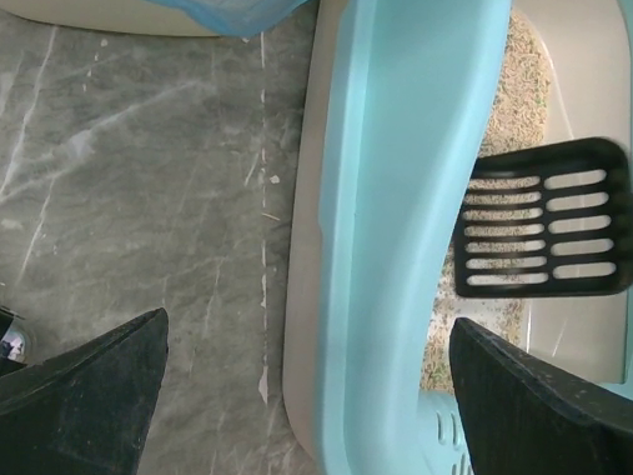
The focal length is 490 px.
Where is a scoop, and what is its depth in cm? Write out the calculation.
Position in the image: (544, 233)
Endpoints: (589, 138), (593, 295)
Size in the image = √((593 - 589)² + (295 - 138)²) = 157 px
True size ≈ 9.9 cm
Distance from the camera = focal length × true size / size in the image = 490 × 9.9 / 157 = 30.9 cm
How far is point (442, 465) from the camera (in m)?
0.270
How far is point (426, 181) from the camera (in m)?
0.227
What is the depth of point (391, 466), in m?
0.238
